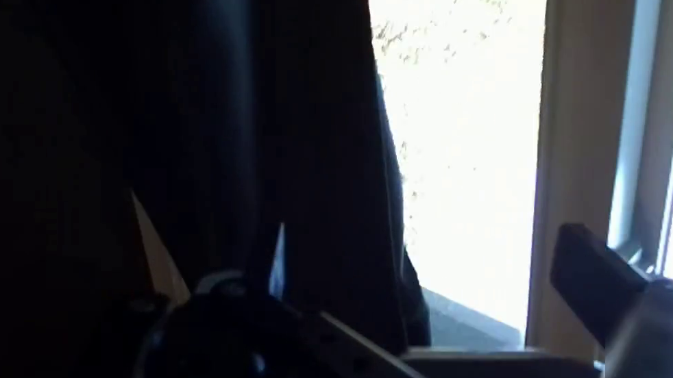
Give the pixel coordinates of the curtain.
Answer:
[306,109]

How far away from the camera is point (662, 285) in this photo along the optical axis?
12.2 centimetres

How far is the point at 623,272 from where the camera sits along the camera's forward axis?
13.0cm

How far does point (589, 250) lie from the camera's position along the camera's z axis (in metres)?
0.143

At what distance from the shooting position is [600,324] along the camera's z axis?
13.7 centimetres

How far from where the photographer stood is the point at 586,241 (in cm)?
14.5

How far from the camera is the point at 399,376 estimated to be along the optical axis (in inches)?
3.12

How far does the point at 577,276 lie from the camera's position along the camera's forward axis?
0.149 metres

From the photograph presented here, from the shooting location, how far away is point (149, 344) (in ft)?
0.311
